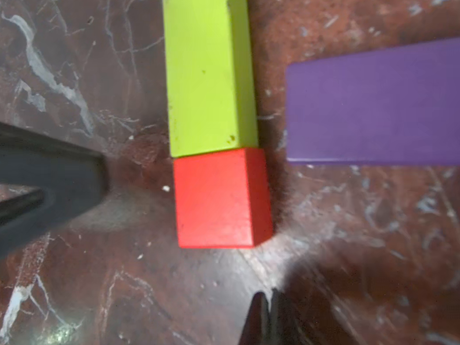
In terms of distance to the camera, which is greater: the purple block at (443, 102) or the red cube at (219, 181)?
the red cube

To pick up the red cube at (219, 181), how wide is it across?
roughly 33 millimeters

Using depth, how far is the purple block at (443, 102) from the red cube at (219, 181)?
roughly 68 millimeters

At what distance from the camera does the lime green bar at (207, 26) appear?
roughly 105 millimeters

